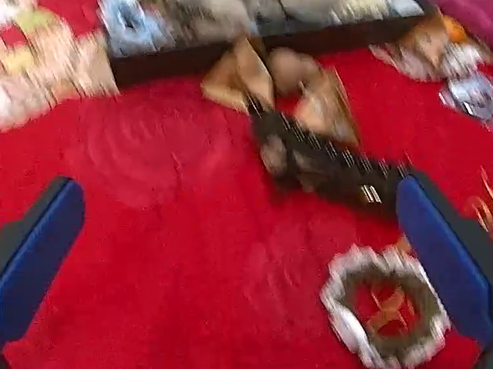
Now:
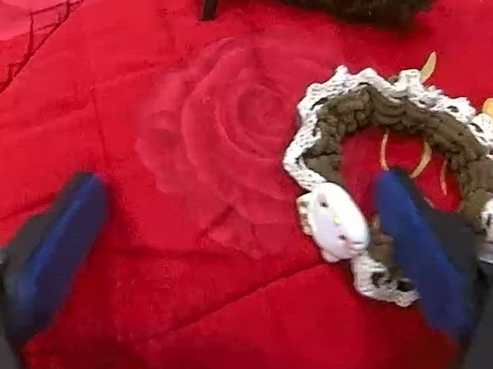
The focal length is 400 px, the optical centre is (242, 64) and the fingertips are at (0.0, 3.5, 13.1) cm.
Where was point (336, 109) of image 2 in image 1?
[353, 275]
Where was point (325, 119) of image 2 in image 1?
[346, 278]
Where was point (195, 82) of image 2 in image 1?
[273, 251]
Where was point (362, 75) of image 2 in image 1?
[368, 252]
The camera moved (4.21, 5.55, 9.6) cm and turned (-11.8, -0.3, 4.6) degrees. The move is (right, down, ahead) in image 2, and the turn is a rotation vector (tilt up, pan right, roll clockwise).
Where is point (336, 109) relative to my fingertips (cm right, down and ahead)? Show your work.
Same point in image 1: (353, 275)
Lens distortion: too large to triangulate
Depth ≈ 11.5 cm
Right of the camera = (x − centre x) × depth / focal length = (336 − 242) × 11.5 / 400 = 2.7 cm
Down from the camera = (y − centre y) × depth / focal length = (109 − 64) × 11.5 / 400 = 1.3 cm
From the fingertips = (right, down, depth) − fingertips = (2.7, 1.3, 11.5) − (0.0, 3.5, 13.1) = (2.7, -2.2, -1.6) cm
Between the fingers? no
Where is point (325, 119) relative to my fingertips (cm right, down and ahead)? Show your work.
Same point in image 1: (346, 278)
Lens distortion: too large to triangulate
Depth ≈ 11.3 cm
Right of the camera = (x − centre x) × depth / focal length = (325 − 242) × 11.3 / 400 = 2.3 cm
Down from the camera = (y − centre y) × depth / focal length = (119 − 64) × 11.3 / 400 = 1.6 cm
From the fingertips = (right, down, depth) − fingertips = (2.3, 1.6, 11.3) − (0.0, 3.5, 13.1) = (2.3, -1.9, -1.8) cm
Between the fingers? no
